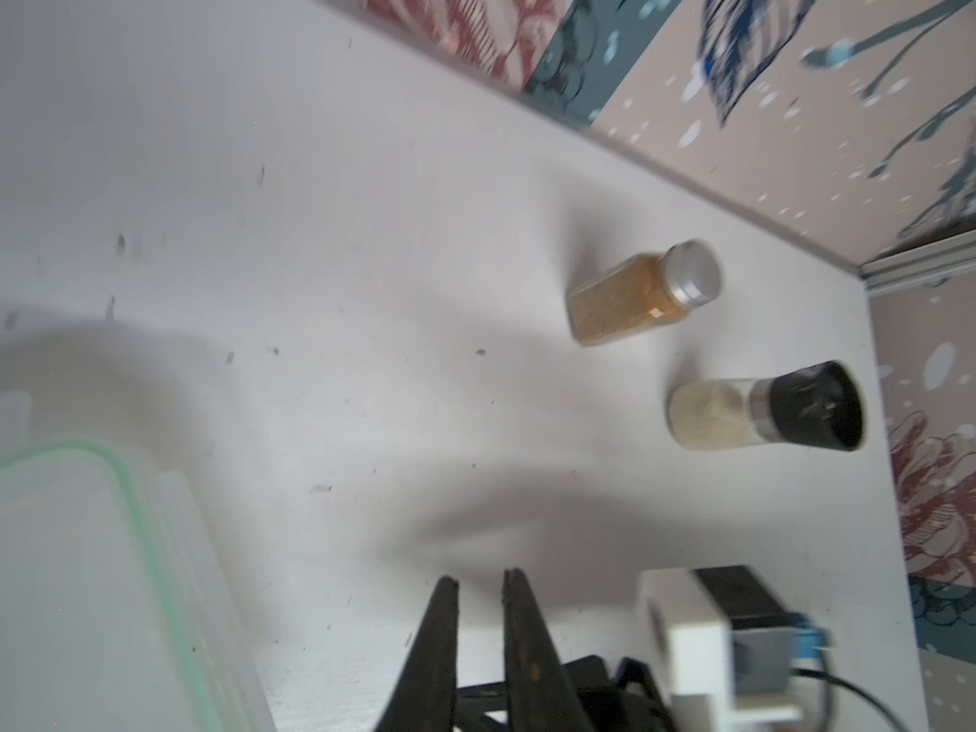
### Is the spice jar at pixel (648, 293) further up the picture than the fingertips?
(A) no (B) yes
(B)

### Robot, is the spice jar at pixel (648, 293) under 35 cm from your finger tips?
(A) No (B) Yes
(B)

